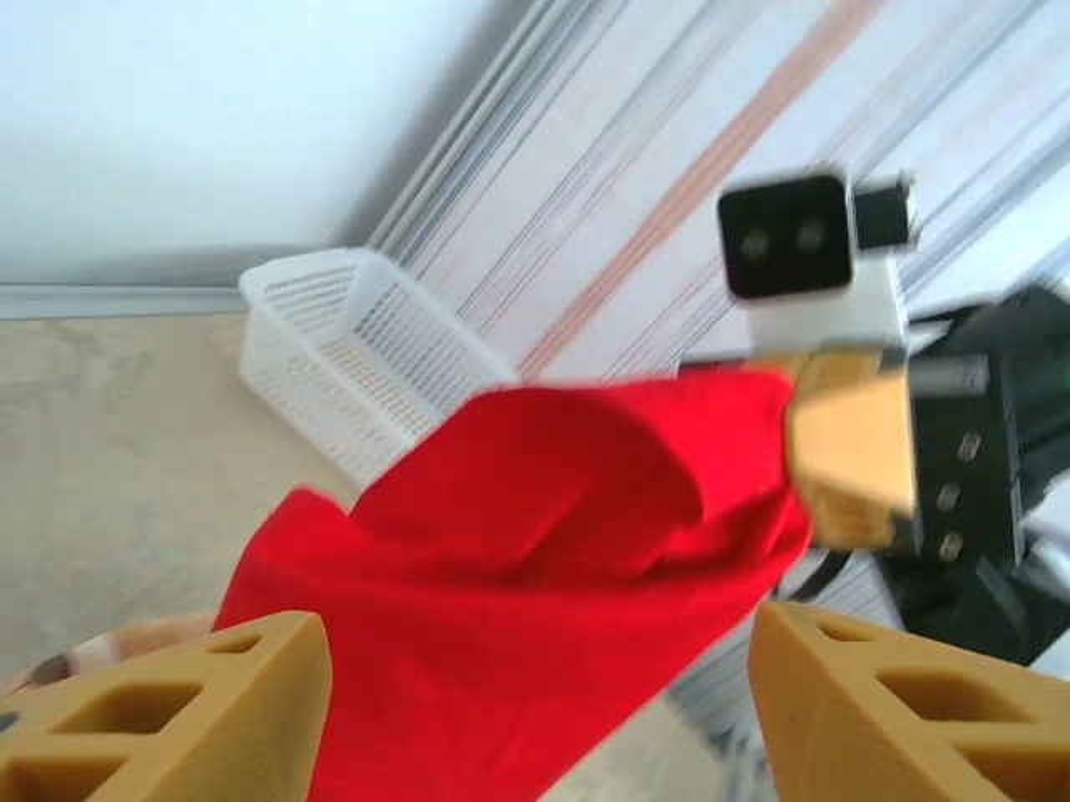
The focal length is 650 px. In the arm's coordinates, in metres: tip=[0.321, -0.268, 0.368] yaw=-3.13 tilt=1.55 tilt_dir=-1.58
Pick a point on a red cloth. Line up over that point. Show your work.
Red cloth: at (540, 567)
Spot straight below the gripper: below the picture
Offset right in the picture ≈ 0.024 m
Offset up in the picture ≈ 0.053 m
Picture right, in the arm's axes = (cos(yaw), sin(yaw)) = (cos(-3.13), sin(-3.13)) = (-1.000, -0.012)
Picture up, in the arm's axes = (-sin(yaw), cos(yaw)) = (0.012, -1.000)
Move = offset right × picture right + offset up × picture up = 0.024 × (-1.000, -0.012) + 0.053 × (0.012, -1.000) = (-0.023, -0.053) m
Goal = tip + move = (0.321, -0.268) + (-0.023, -0.053) = (0.298, -0.321) m
Distance to move = √((-0.023)² + (-0.053)²) = 0.058 m
Lined up already (within 0.02 m)? 0.058 ≥ 0.02, so no
